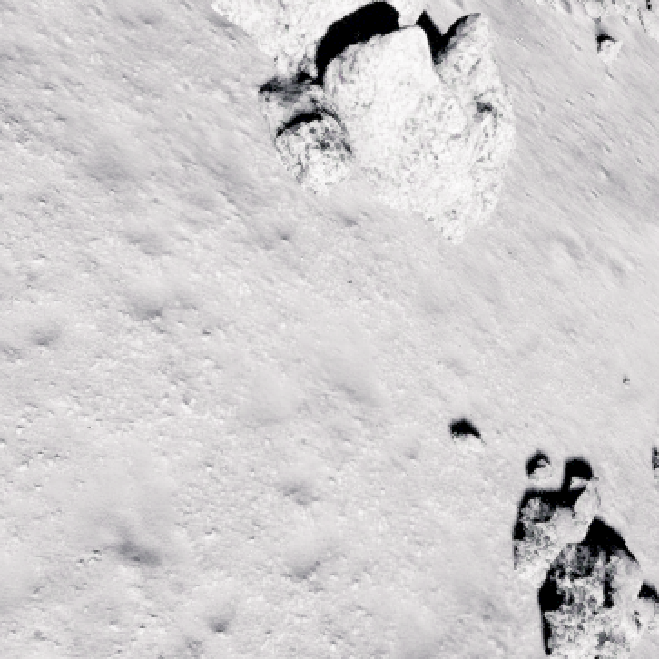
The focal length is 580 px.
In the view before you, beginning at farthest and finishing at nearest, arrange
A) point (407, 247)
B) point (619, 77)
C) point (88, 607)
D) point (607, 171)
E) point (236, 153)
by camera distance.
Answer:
point (619, 77) > point (607, 171) > point (407, 247) > point (236, 153) > point (88, 607)

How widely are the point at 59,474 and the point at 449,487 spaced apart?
20.3 ft

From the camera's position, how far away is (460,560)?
918 centimetres

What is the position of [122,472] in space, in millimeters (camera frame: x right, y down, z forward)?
(-2568, 1804, 6934)

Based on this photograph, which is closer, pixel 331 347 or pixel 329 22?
pixel 331 347

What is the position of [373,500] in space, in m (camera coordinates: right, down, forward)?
(0.67, 2.69, 8.75)

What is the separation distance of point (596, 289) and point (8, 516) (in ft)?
43.1

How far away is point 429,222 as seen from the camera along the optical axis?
11950 millimetres

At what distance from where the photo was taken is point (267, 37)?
11.3m

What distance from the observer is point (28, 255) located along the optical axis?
7539 millimetres

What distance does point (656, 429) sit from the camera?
13.6 meters

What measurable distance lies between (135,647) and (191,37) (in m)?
9.62

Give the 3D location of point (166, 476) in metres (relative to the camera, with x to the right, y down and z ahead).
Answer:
(-2.10, 1.92, 7.20)

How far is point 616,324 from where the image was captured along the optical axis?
14194 millimetres

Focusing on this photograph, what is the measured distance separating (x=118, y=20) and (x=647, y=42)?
17.1 meters

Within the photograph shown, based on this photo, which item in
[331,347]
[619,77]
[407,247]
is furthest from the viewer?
[619,77]

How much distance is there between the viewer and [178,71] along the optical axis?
1019cm

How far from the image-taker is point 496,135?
11.1m

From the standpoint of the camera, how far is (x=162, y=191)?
9.02 meters

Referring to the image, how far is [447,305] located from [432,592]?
529 cm

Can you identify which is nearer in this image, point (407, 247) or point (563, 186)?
point (407, 247)

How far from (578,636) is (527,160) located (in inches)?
414

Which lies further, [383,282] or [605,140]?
[605,140]
